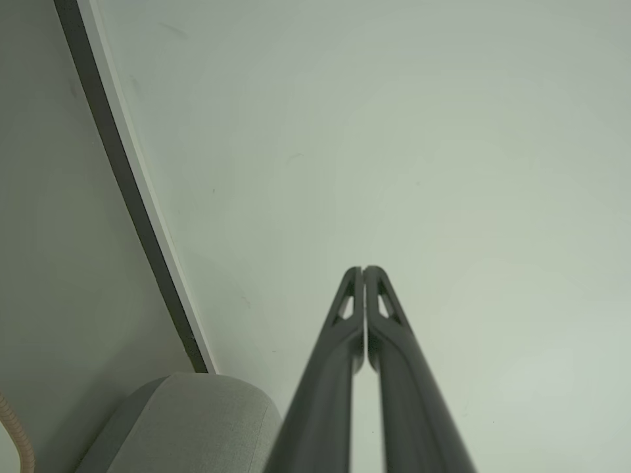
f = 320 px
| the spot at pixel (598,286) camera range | 60.7 cm. |
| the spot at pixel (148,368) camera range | 77.0 cm. |
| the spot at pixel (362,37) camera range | 46.4 cm. |
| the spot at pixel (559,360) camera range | 74.1 cm. |
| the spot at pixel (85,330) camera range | 60.5 cm. |
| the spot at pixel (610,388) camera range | 75.8 cm. |
